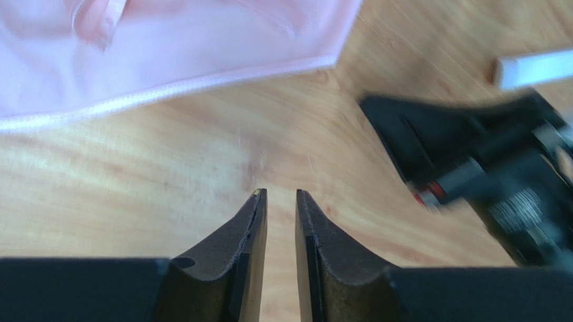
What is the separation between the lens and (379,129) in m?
0.270

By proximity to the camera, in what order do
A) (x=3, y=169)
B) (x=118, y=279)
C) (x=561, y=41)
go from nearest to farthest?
(x=118, y=279)
(x=3, y=169)
(x=561, y=41)

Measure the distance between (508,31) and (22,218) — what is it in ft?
1.535

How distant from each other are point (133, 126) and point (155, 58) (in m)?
0.050

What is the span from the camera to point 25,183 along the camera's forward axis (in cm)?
22.0

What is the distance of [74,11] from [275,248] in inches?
9.48

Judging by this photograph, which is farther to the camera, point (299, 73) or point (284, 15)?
point (299, 73)

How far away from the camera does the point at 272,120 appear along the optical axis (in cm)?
27.9

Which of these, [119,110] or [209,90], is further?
[209,90]

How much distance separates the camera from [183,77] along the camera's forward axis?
24.0 centimetres

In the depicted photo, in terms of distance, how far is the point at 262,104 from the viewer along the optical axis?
10.68 inches

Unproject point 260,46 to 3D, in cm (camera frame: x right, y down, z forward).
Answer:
(-1.9, -8.7, 25.6)

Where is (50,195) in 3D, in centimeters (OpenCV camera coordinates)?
(-16.1, 2.3, 22.9)

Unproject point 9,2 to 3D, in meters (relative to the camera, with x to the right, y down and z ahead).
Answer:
(-0.158, -0.090, 0.189)

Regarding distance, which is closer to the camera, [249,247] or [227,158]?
[249,247]

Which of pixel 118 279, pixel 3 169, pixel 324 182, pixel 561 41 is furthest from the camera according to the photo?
pixel 561 41

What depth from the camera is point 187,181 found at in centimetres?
26.6

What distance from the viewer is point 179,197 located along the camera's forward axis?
267mm

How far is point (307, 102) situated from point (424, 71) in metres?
0.128

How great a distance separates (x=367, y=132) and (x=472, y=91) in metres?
0.137

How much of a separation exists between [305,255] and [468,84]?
34.7cm

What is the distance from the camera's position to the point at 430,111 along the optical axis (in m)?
0.247

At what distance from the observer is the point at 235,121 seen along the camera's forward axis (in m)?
0.267
